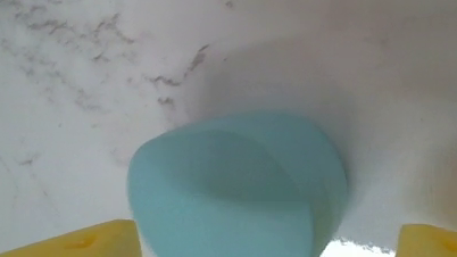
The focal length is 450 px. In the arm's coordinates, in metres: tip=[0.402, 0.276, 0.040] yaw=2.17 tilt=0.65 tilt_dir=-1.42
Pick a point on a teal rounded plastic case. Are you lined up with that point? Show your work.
Teal rounded plastic case: at (232, 199)
Going straight down, the gripper lands at: (274, 237)
Offset right in the picture ≈ -0.010 m
Offset up in the picture ≈ 0.006 m
Picture right, in the arm's axes = (cos(yaw), sin(yaw)) = (cos(2.17), sin(2.17)) = (-0.564, 0.826)
Picture up, in the arm's axes = (-sin(yaw), cos(yaw)) = (-0.826, -0.564)
Move = offset right × picture right + offset up × picture up = -0.010 × (-0.564, 0.826) + 0.006 × (-0.826, -0.564) = (0.001, -0.012) m
Goal = tip + move = (0.402, 0.276) + (0.001, -0.012) = (0.403, 0.264) m
Length of the move = √(0.001² + (-0.012)²) = 0.012 m
Lined up (within 0.02 m)? 0.012 < 0.02, so yes
